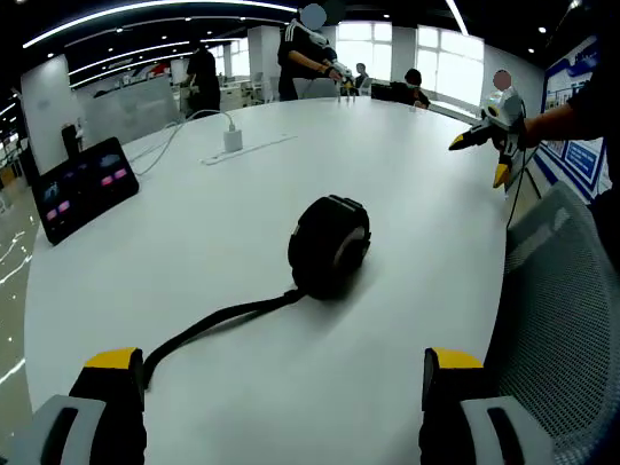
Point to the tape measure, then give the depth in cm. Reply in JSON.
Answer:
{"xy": [329, 246], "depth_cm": 19.5}

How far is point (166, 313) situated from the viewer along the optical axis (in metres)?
0.207

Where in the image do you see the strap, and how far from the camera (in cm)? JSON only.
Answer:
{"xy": [218, 316], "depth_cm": 19.1}

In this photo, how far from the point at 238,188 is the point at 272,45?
6468mm

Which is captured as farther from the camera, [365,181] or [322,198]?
[365,181]

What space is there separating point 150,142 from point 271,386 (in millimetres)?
910

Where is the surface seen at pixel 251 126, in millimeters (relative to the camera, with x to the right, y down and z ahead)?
(-201, -377, 785)

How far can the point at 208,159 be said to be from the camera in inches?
20.55

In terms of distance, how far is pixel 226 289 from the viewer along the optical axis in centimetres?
24.0

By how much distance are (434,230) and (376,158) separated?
0.285 metres

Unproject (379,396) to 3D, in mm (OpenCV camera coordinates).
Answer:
(61, 134, 161)

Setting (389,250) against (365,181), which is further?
(365,181)

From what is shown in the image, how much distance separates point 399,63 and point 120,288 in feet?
19.595

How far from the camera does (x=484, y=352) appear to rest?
18.3 centimetres

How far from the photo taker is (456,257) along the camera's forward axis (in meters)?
0.295

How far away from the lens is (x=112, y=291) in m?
0.216

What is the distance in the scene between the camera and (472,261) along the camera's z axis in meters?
0.289

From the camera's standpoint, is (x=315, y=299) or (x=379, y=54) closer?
(x=315, y=299)

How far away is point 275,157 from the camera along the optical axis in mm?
532
